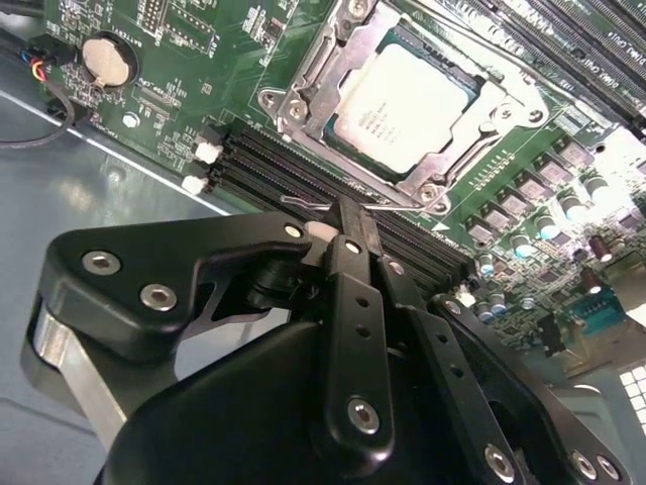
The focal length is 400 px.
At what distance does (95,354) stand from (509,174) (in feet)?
0.572

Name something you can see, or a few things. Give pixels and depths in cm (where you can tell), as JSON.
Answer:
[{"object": "thin wire lever", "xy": [302, 202]}, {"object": "motherboard socket", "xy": [303, 76], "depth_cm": 16.0}]

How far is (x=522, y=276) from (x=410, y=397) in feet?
0.538

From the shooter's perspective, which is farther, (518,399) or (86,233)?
(518,399)

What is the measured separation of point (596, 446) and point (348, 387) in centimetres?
6.1

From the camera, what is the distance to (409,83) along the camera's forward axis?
153 mm

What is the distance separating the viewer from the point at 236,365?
7.0 cm

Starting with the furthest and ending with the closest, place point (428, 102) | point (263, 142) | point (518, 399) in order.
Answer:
point (263, 142) > point (428, 102) > point (518, 399)

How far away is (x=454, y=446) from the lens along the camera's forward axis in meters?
0.068

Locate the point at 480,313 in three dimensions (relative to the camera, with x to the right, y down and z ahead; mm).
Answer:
(92, 43, 231)

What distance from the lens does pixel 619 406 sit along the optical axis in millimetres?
192

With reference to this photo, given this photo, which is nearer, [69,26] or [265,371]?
[265,371]

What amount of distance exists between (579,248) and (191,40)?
20.6 cm

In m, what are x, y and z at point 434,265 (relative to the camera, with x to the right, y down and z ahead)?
(0.062, 0.014, 0.218)

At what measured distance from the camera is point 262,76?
0.169 m

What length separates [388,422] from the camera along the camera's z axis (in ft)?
0.211

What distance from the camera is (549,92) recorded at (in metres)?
0.154

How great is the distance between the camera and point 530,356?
0.246 metres
